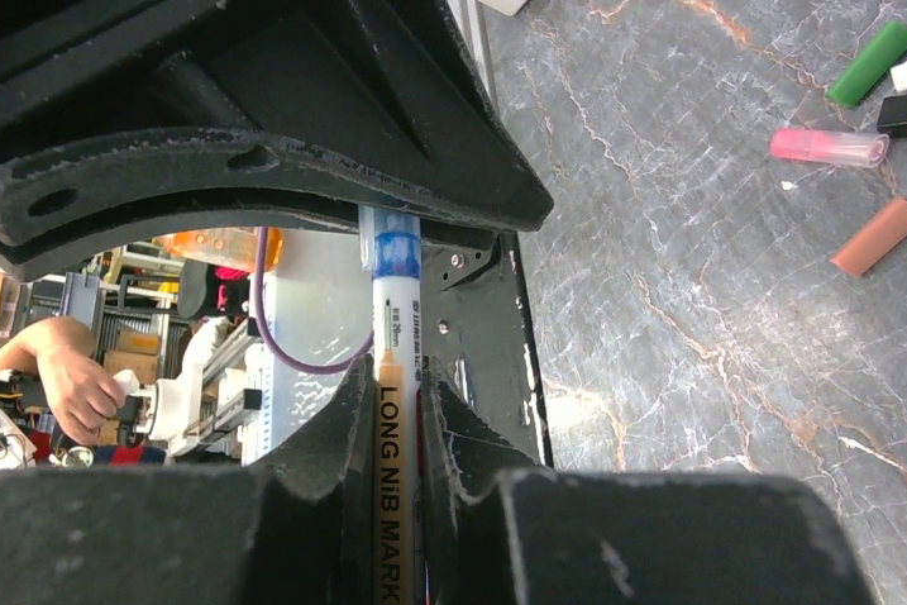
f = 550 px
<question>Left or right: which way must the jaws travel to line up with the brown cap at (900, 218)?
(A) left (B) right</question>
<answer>B</answer>
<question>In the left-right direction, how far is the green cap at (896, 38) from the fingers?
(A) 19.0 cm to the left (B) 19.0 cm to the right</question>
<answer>B</answer>
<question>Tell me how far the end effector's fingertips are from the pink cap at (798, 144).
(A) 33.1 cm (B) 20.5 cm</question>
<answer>B</answer>
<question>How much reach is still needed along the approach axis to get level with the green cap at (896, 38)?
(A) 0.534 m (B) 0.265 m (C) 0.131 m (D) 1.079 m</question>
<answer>C</answer>
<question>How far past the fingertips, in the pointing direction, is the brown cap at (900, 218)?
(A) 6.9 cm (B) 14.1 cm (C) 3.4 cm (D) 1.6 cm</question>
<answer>A</answer>
